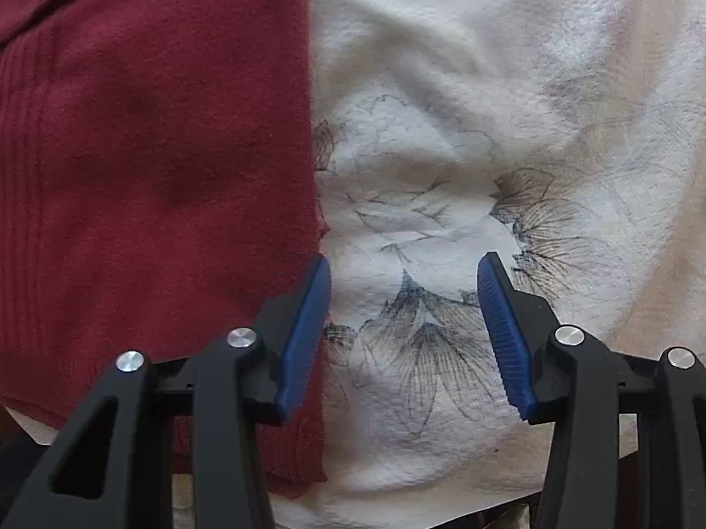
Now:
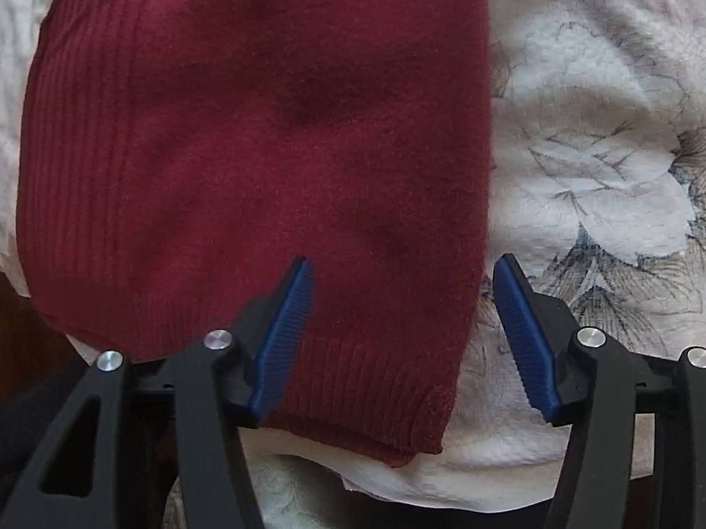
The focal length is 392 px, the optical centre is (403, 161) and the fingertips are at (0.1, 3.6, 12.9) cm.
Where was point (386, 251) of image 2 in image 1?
[246, 308]
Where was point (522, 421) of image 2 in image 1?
[393, 447]
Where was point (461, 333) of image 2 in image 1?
[315, 372]
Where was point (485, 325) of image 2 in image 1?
[336, 365]
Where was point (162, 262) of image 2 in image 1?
[77, 332]
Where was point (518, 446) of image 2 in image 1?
[396, 470]
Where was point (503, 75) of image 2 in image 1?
[327, 150]
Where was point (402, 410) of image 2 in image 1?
[285, 444]
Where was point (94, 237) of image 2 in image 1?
[19, 312]
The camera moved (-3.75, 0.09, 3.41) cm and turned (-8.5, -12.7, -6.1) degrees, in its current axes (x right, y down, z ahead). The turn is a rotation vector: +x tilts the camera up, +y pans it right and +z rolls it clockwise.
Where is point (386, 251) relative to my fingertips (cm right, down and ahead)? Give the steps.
Match in image 1: (246, 308)
Lens distortion: too large to triangulate
Estimated depth ≈ 17.5 cm
Right of the camera = (x - centre x) × depth / focal length = (386 - 403) × 17.5 / 392 = -0.8 cm
Down from the camera = (y - centre y) × depth / focal length = (251 - 161) × 17.5 / 392 = 4.0 cm
From the fingertips = (right, down, depth) - fingertips = (-0.8, 4.0, 17.5) - (0.1, 3.6, 12.9) = (-0.9, 0.4, 4.6) cm
Would the fingertips close on that exact spot? no
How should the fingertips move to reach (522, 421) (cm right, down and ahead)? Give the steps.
Match in image 1: (393, 447)
Lens distortion: too large to triangulate
Estimated depth ≈ 14.6 cm
Right of the camera ≈ 5.5 cm
Down from the camera ≈ 12.1 cm
From the fingertips = (right, down, depth) - fingertips = (5.5, 12.1, 14.6) - (0.1, 3.6, 12.9) = (5.4, 8.5, 1.7) cm
Would the fingertips close on that exact spot? no
